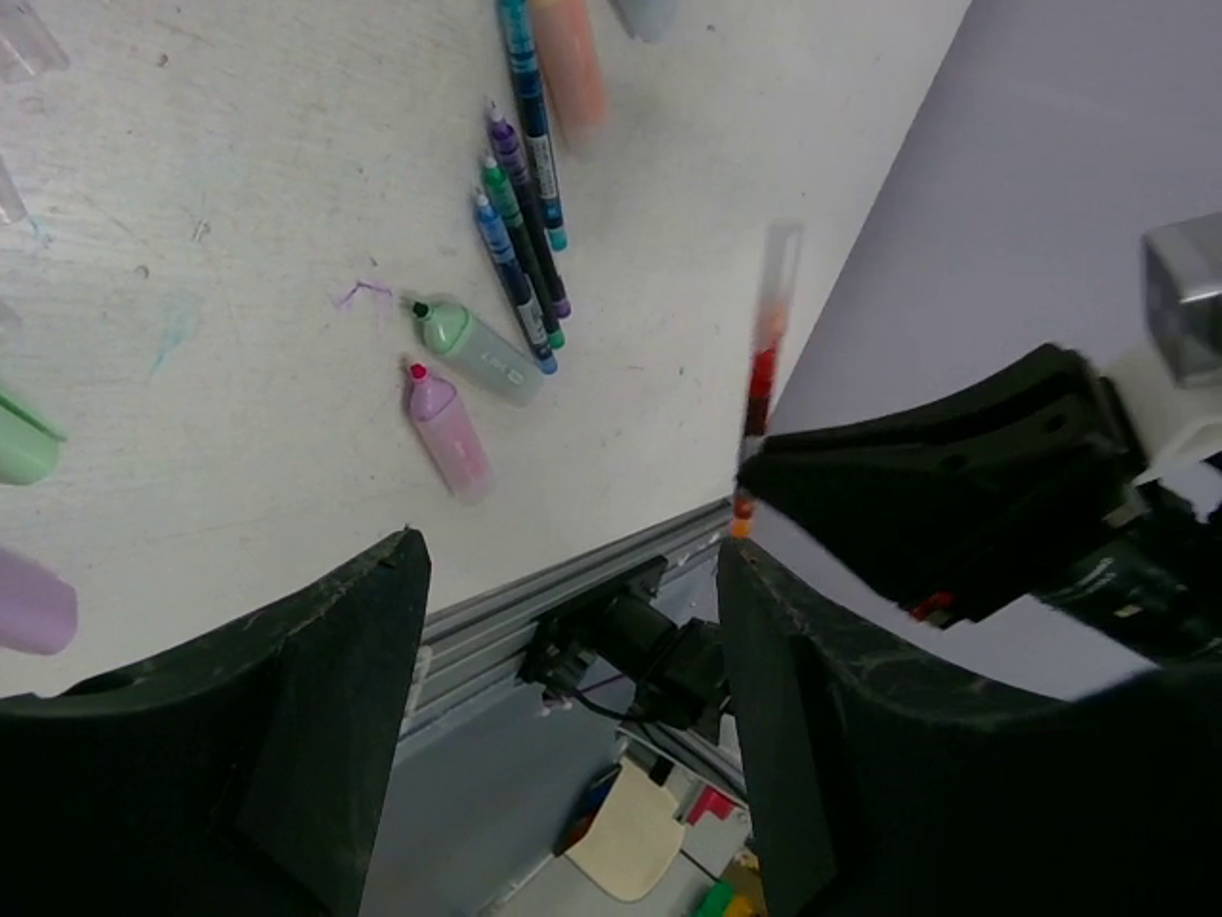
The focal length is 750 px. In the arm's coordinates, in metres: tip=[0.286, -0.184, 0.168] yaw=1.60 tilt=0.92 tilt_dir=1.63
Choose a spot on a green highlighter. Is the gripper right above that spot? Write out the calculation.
Green highlighter: pixel (31, 440)
Where the gripper would land: (148, 275)
Error right in the image: about -0.050 m
Error up in the image: about -0.013 m
Image right, in the arm's axes = (cos(yaw), sin(yaw)) = (cos(1.60), sin(1.60)) = (-0.029, 1.000)
Image up, in the arm's axes = (-sin(yaw), cos(yaw)) = (-1.000, -0.029)
Move = error right * image right + error up * image up = -0.050 * (-0.029, 1.000) + (-0.013) * (-1.000, -0.029) = (0.014, -0.050) m
Goal = tip + move = (0.286, -0.184) + (0.014, -0.050) = (0.300, -0.234) m
Length of the move = sqrt(0.014^2 + (-0.050)^2) = 0.052 m
Lined up (within 0.02 m)? 0.052 >= 0.02, so no
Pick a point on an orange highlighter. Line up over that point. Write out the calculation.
Orange highlighter: pixel (566, 48)
Where the gripper would land: (148, 275)
Error right in the image: about 0.167 m
Error up in the image: about 0.015 m
Image right, in the arm's axes = (cos(yaw), sin(yaw)) = (cos(1.60), sin(1.60)) = (-0.029, 1.000)
Image up, in the arm's axes = (-sin(yaw), cos(yaw)) = (-1.000, -0.029)
Move = error right * image right + error up * image up = 0.167 * (-0.029, 1.000) + 0.015 * (-1.000, -0.029) = (-0.020, 0.167) m
Goal = tip + move = (0.286, -0.184) + (-0.020, 0.167) = (0.266, -0.017) m
Length of the move = sqrt((-0.020)^2 + 0.167^2) = 0.168 m
Lined up before the move (within 0.02 m)? 0.168 >= 0.02, so no
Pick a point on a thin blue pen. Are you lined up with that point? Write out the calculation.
Thin blue pen: pixel (516, 285)
Where the gripper would land: (148, 275)
Error right in the image: about 0.134 m
Error up in the image: about -0.076 m
Image right, in the arm's axes = (cos(yaw), sin(yaw)) = (cos(1.60), sin(1.60)) = (-0.029, 1.000)
Image up, in the arm's axes = (-sin(yaw), cos(yaw)) = (-1.000, -0.029)
Move = error right * image right + error up * image up = 0.134 * (-0.029, 1.000) + (-0.076) * (-1.000, -0.029) = (0.072, 0.136) m
Goal = tip + move = (0.286, -0.184) + (0.072, 0.136) = (0.358, -0.048) m
Length of the move = sqrt(0.072^2 + 0.136^2) = 0.154 m
Lined up (within 0.02 m)? 0.154 >= 0.02, so no
